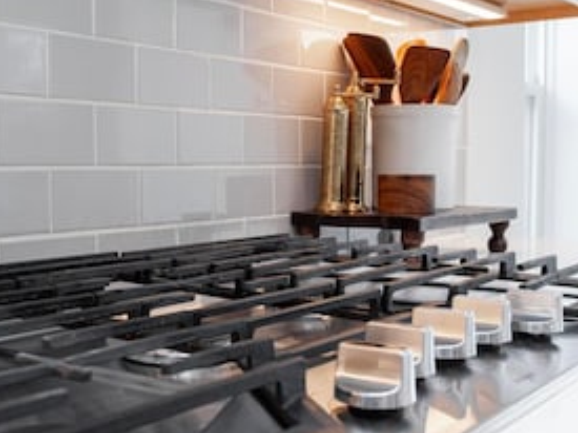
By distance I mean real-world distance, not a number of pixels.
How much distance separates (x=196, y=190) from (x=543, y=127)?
2232 mm

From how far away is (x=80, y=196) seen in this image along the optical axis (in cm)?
118

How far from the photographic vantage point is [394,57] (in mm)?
1828

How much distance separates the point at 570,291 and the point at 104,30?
69cm

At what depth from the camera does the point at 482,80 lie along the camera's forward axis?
2250mm

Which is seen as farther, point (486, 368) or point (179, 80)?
point (179, 80)

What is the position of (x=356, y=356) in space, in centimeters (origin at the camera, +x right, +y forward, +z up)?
(4, 60, -9)

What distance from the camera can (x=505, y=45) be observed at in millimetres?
2308

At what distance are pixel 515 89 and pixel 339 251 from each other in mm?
1174

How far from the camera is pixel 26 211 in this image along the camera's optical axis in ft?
3.62

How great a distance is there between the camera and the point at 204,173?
55.5 inches

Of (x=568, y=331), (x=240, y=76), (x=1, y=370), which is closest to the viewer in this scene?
(x=1, y=370)

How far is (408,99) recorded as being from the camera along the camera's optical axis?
1.68 metres

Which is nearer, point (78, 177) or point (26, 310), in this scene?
point (26, 310)

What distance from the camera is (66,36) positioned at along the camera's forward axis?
1150 millimetres

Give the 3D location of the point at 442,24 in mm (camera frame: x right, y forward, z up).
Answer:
(343, 2077, 434)

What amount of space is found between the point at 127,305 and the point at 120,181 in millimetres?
539

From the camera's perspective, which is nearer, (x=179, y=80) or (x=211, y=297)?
(x=211, y=297)

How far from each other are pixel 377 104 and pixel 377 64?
74mm

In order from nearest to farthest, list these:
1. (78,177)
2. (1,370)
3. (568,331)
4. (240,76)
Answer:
(1,370) → (568,331) → (78,177) → (240,76)

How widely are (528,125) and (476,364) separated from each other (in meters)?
2.70

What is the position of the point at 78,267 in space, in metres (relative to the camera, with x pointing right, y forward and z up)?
(-0.24, 1.01, -0.06)

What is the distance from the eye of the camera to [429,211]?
1.59m
